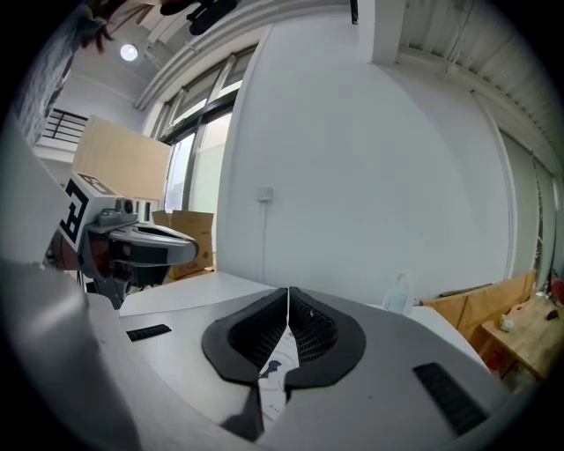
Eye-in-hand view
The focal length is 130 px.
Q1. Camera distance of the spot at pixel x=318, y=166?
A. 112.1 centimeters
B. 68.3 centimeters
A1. B

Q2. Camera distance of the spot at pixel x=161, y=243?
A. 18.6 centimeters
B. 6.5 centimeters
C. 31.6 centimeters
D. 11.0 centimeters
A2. D

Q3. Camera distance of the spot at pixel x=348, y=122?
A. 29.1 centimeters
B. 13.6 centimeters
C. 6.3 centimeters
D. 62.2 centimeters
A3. D

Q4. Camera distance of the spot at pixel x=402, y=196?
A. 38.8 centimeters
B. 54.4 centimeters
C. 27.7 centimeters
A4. B

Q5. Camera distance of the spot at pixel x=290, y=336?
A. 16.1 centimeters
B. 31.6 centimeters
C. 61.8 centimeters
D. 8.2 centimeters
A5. B

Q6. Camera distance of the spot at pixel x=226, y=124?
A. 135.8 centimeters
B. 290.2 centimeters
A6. A

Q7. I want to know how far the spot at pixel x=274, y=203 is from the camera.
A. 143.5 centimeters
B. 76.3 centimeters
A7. B

